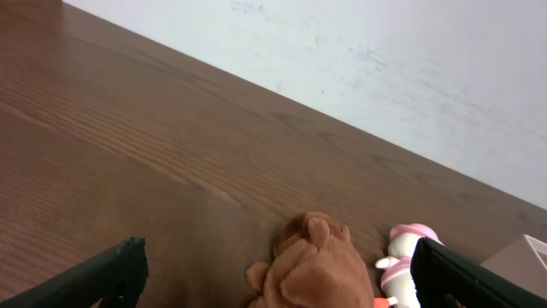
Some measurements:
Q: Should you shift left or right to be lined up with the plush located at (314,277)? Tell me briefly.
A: The plush located at (314,277)? right.
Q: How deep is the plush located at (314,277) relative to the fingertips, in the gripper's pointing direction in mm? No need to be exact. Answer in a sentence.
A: The plush located at (314,277) is 57 mm ahead.
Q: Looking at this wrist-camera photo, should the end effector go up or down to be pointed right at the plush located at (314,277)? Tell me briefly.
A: Down, in its own frame.
